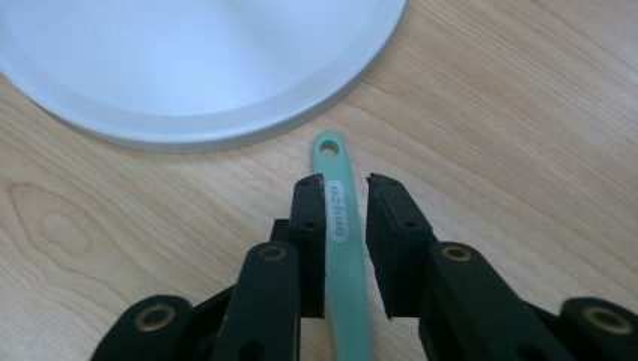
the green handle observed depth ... 127 mm
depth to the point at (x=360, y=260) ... 128 mm
